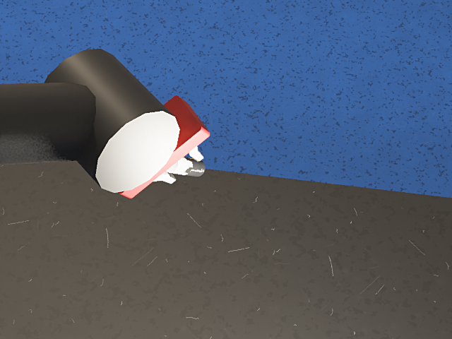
**Question:** Of the battery at x=188, y=167 and point x=446, y=222, which is a longer way from the camera?
**Answer:** point x=446, y=222

**Question:** quick check: point x=54, y=228 or point x=131, y=122 closer to cam?
**Answer:** point x=131, y=122

**Question:** What depth does the camera see point x=61, y=86 at? Give it in m.
**Answer:** approx. 1.2 m

**Question:** Which is at less depth: point x=13, y=106 or point x=3, y=78?
**Answer:** point x=13, y=106

**Question:** What's the camera depth reading for point x=80, y=143? Give it in m.
**Answer:** approx. 1.2 m

